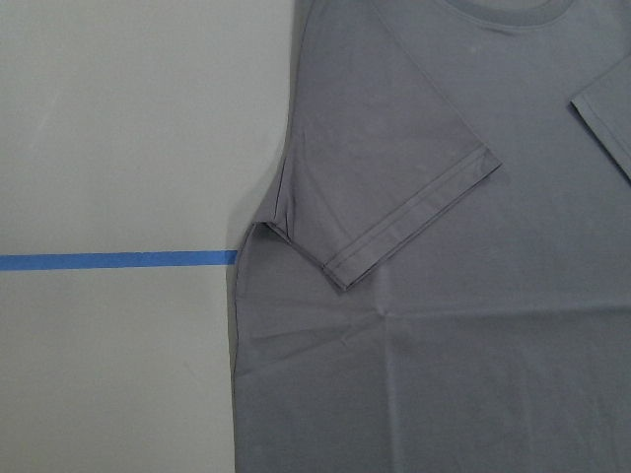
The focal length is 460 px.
The surface at (72, 174) — depth (centimetres)? Roughly is fine.

About 31 centimeters

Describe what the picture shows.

A grey short-sleeved T-shirt is laid out with its sleeves folded inward on a pale surface, with a strip of blue running up to its left edge.

How far from the folded sleeve at (414, 197) is the surface at (531, 368) (centimetres)? Roughly is fine.

About 15 centimeters

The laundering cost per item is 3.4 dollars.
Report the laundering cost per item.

The laundering cost per item is 3.4 dollars.

Can you estimate how far the surface at (509, 363) is from the surface at (498, 302) (centimetres)? Roughly is fine.

About 5 centimeters

What's the range from the camera to the surface at (592, 293) (centimetres)? Roughly is fine.

About 37 centimeters

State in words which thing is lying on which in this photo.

A grey T-shirt is lying on a pale, flat surface.

